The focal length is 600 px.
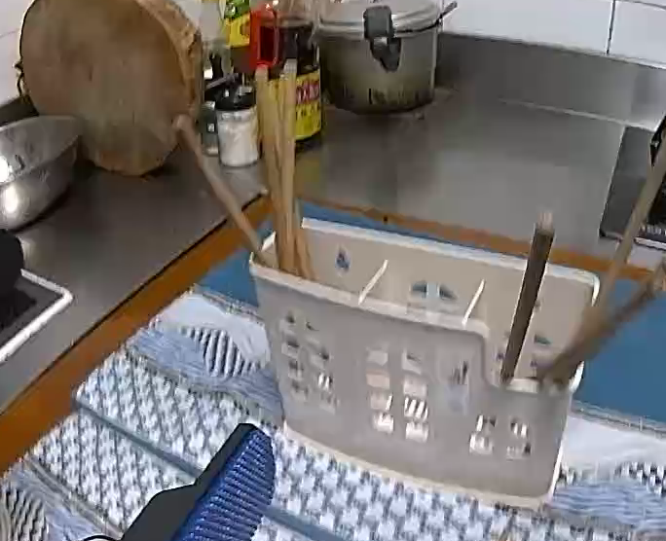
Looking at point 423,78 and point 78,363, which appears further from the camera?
point 423,78

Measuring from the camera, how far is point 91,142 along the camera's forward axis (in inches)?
35.00

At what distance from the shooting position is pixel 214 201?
2.590 feet

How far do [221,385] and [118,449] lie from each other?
98mm

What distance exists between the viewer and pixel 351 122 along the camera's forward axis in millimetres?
1003

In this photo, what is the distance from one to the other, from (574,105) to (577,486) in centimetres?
85.5

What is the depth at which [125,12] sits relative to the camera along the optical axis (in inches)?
28.75

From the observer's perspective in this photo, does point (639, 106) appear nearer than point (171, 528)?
No

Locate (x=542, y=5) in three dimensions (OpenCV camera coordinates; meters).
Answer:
(0.364, -0.494, 0.978)

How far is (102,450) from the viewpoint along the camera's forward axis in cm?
42.4

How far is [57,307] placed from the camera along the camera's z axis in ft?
2.00

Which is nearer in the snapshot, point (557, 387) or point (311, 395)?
point (557, 387)

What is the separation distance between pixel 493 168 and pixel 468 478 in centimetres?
56.7

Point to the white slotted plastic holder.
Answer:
[417, 366]

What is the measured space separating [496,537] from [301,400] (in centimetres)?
15.3

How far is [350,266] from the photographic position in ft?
1.26

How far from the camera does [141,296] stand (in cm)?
60.7

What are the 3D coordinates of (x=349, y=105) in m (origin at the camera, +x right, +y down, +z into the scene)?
(0.021, -0.289, 1.033)
